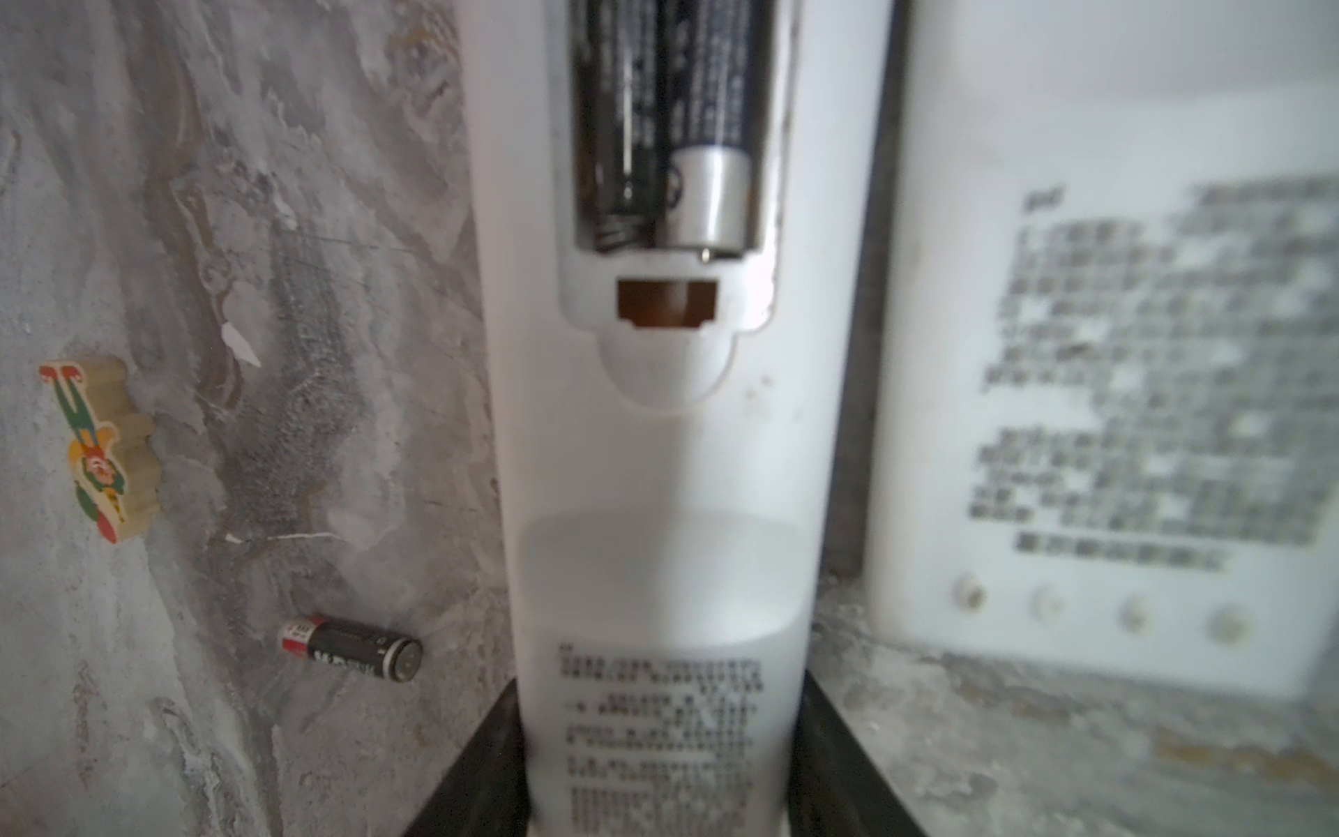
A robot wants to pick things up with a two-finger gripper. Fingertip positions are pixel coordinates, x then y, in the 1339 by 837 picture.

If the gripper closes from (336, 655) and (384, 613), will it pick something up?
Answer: No

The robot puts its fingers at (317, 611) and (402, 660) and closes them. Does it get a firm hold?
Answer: No

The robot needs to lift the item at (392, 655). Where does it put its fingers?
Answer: [[351, 588], [366, 679]]

